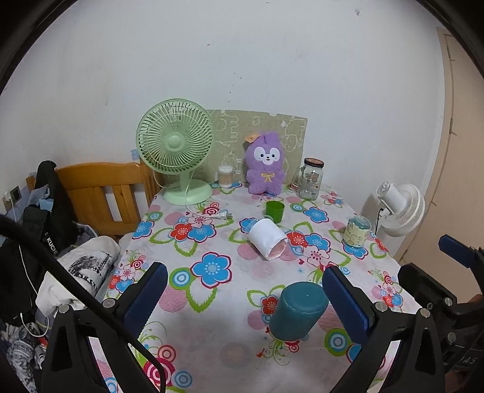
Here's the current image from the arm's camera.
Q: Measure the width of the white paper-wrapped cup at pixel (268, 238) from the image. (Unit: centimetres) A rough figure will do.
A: 6
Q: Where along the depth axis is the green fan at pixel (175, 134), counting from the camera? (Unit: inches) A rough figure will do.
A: 16
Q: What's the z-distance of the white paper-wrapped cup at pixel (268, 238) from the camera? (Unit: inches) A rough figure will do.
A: 15
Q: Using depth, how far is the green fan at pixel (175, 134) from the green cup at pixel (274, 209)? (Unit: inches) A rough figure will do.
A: 13
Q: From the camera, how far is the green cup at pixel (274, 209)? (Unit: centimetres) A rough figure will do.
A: 49
